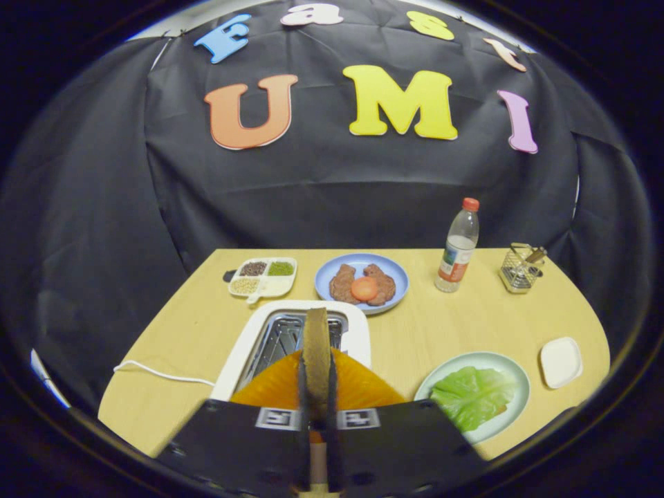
**Question:** Determine the distance from the spot at pixel (342, 146) to the upright bread slice near (315, 346). In centimeters, please.
**Answer:** 65.2

**Question:** Is the upright bread slice near (315, 346) nearer to the point the photo was taken from than the spot at pixel (426, 178)? Return a boolean.
**Answer:** True

**Question:** Camera distance of the spot at pixel (353, 223) in centimeters?
**Answer:** 73.2

**Question:** Length of the straight line joining the spot at pixel (394, 142) and the spot at pixel (353, 223) in centimeters?
**Answer:** 33.5

**Question:** Relative to the camera, is the spot at pixel (342, 146) farther off than the spot at pixel (168, 344)? Return a boolean.
**Answer:** True

